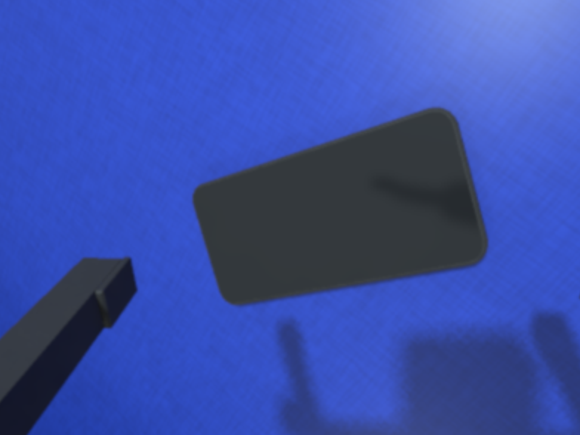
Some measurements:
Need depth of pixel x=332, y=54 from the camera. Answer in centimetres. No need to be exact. 21 centimetres.
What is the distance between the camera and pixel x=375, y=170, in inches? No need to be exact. 8 inches.
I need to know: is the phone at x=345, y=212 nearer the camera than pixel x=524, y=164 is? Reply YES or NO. NO.
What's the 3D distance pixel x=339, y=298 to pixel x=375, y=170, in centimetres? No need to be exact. 7 centimetres.
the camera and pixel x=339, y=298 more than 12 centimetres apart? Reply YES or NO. YES.
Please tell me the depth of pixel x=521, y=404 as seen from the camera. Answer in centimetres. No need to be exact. 19 centimetres.
